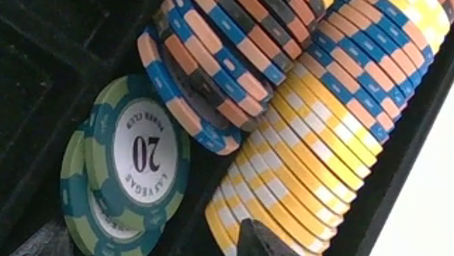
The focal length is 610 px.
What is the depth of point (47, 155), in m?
0.141
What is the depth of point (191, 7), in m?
0.145
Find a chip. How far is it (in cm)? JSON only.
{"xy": [117, 245], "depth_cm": 14.9}
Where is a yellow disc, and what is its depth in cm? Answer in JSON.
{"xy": [281, 163], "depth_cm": 16.3}
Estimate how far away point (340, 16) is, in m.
0.174
